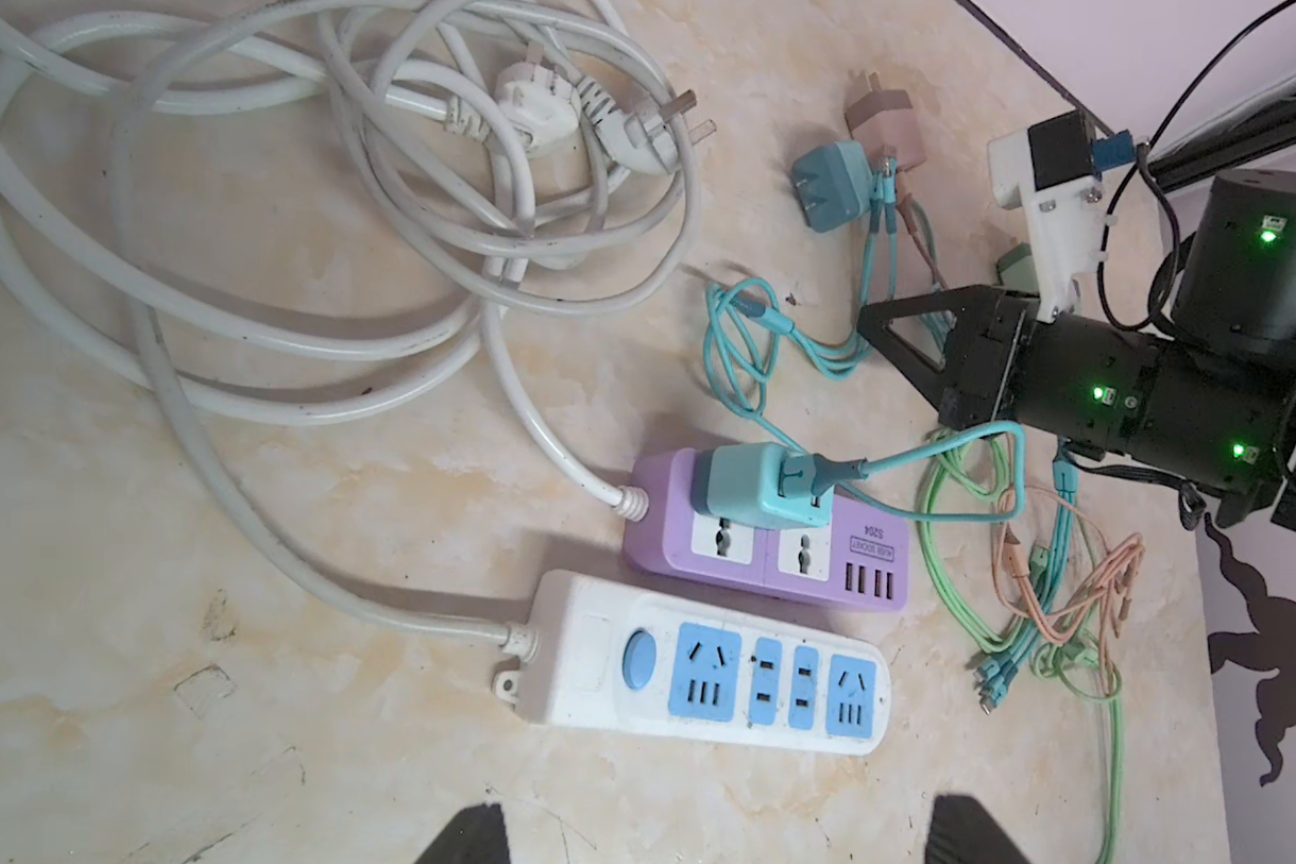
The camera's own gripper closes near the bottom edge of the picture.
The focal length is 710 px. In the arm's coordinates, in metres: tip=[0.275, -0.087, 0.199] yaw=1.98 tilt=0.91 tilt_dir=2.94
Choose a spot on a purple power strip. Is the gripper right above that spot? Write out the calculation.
Purple power strip: at (840, 563)
Going straight down, the gripper lands at: (372, 714)
Error right in the image ~ 0.203 m
Error up in the image ~ 0.054 m
Image right, in the arm's axes = (cos(yaw), sin(yaw)) = (cos(1.98), sin(1.98)) = (-0.398, 0.917)
Image up, in the arm's axes = (-sin(yaw), cos(yaw)) = (-0.917, -0.398)
Move = error right * image right + error up * image up = 0.203 * (-0.398, 0.917) + 0.054 * (-0.917, -0.398) = (-0.130, 0.165) m
Target = tip + move = (0.275, -0.087) + (-0.130, 0.165) = (0.145, 0.078) m
Distance to move = sqrt((-0.130)**2 + 0.165**2) = 0.210 m
Lined up (within 0.02 m)? 0.210 >= 0.02, so no
